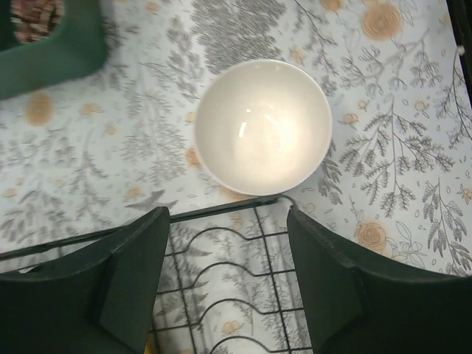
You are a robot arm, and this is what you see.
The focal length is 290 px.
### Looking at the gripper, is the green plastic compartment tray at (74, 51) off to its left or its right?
left

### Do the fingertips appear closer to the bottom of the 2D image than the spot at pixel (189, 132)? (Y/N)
Y

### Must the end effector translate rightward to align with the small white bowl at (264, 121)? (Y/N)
Y

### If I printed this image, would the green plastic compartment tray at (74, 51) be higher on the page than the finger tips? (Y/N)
Y

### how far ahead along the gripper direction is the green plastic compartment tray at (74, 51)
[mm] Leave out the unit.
205

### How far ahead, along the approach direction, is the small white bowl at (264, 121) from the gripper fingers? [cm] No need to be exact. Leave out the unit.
16

